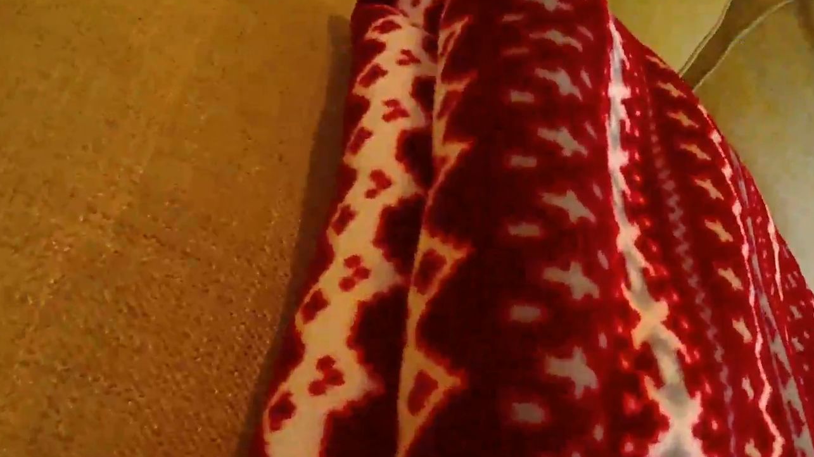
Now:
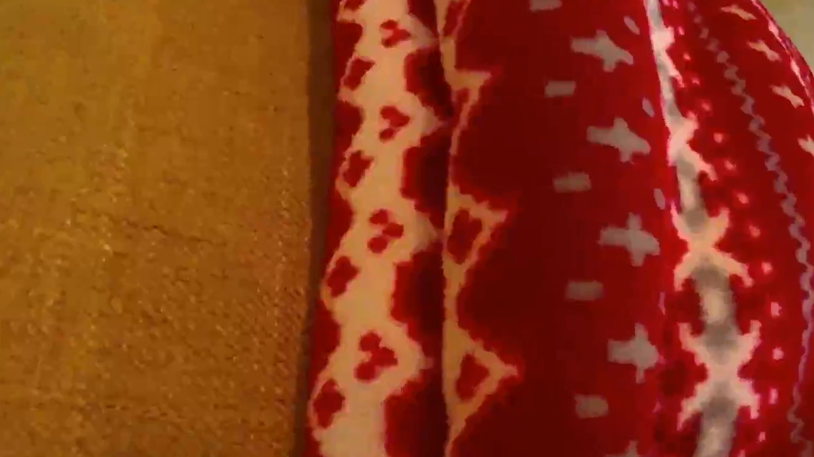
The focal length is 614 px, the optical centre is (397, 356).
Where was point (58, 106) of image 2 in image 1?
[95, 117]
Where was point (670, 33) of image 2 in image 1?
[626, 156]
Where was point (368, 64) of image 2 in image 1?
[369, 133]
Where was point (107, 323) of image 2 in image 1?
[95, 308]
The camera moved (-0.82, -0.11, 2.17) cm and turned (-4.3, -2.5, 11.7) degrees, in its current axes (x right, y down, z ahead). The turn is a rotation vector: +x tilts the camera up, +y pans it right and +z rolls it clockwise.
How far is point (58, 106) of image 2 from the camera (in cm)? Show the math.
In image 1: (95, 117)
Lens distortion: too large to triangulate
Depth ≈ 12.5 cm
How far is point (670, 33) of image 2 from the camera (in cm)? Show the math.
In image 1: (626, 156)
Lens distortion: too large to triangulate
Depth ≈ 13.7 cm
